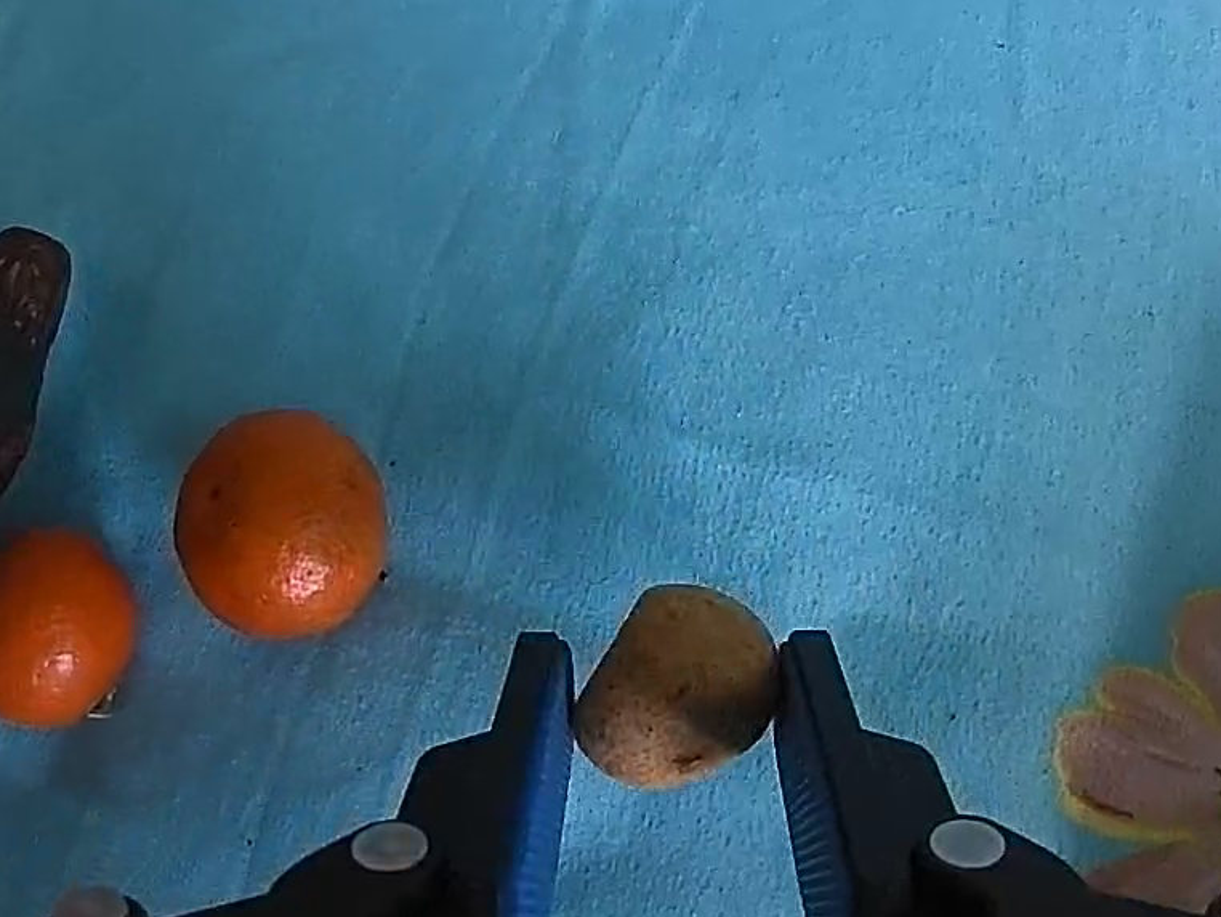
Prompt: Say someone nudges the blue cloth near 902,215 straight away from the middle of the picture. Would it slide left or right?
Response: right

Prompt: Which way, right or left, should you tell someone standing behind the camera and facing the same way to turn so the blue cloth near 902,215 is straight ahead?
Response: right

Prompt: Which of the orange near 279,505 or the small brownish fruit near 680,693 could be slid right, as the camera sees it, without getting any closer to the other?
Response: the small brownish fruit

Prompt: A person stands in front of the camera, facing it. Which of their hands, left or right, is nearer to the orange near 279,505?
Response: right

